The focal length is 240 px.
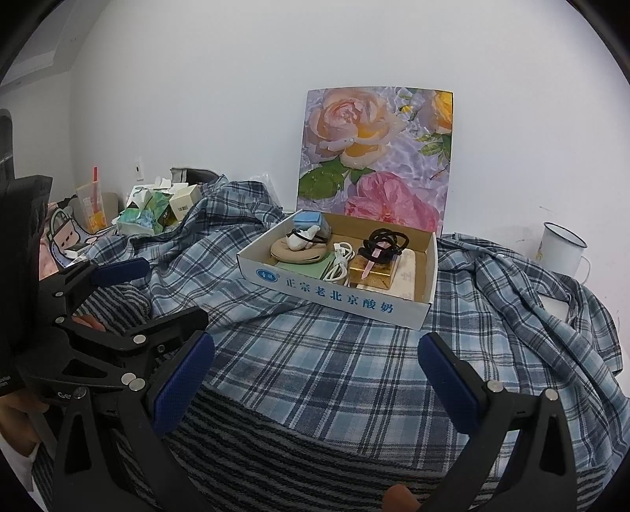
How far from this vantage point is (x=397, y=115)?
1.173 feet

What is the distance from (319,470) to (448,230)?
18.67 inches

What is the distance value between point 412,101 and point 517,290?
0.352m

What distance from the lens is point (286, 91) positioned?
0.442 m

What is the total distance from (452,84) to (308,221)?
1.256 feet

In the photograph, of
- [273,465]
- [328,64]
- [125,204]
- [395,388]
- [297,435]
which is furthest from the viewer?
[125,204]

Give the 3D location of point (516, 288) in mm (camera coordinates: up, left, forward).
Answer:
(-34, -266, 237)

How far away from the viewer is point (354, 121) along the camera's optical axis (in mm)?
396

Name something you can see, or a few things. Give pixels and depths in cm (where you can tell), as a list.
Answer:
- white cardboard box [335, 297]: 25.4 cm
- grey striped cloth [315, 457]: 11.9 cm
- blue plaid shirt [339, 355]: 21.2 cm
- enamel mug [559, 248]

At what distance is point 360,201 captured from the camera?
1.416 ft

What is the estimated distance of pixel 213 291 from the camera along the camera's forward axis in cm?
29.8

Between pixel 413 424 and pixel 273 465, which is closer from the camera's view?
pixel 273 465

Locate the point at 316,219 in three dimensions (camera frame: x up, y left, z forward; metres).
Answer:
(0.062, -0.003, 0.342)

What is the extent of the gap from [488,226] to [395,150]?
249mm

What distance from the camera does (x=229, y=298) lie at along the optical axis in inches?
10.48

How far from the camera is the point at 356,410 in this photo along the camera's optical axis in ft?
0.525

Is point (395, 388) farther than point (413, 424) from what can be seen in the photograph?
Yes

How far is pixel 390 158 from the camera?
386mm
